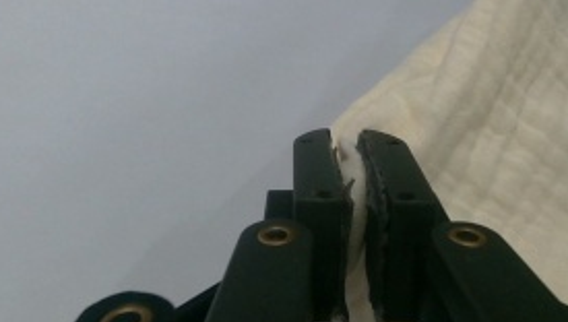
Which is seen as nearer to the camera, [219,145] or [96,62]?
[219,145]

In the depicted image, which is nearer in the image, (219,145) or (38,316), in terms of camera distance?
(38,316)

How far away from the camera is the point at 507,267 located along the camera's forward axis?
65 millimetres

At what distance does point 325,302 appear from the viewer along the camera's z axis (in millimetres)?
87

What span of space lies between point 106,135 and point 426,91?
0.390 ft

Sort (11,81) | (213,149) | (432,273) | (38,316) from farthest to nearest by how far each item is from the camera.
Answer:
(11,81) > (213,149) > (38,316) > (432,273)

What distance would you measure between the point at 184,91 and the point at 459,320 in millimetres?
145

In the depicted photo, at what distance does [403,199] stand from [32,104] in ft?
0.511

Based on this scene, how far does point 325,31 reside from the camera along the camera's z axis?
198 millimetres

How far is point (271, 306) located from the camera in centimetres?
6.1

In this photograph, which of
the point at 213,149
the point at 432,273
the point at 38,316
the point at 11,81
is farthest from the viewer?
the point at 11,81

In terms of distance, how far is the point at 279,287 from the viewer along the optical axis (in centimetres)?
6.4

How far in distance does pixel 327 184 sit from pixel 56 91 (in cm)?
13.9

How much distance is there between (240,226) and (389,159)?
0.068 metres

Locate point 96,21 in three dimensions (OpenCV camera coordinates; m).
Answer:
(-0.082, -0.061, 0.205)

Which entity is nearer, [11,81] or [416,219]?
[416,219]

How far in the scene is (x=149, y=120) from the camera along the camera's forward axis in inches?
6.85

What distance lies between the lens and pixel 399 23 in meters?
0.200

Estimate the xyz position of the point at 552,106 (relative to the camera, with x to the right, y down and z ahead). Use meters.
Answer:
(0.110, -0.022, 0.176)

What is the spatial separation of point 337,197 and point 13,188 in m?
0.127

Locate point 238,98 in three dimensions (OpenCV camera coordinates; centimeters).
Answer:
(-1.7, -2.5, 17.9)

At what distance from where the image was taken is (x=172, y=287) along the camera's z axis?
0.139m

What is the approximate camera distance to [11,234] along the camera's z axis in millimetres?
150
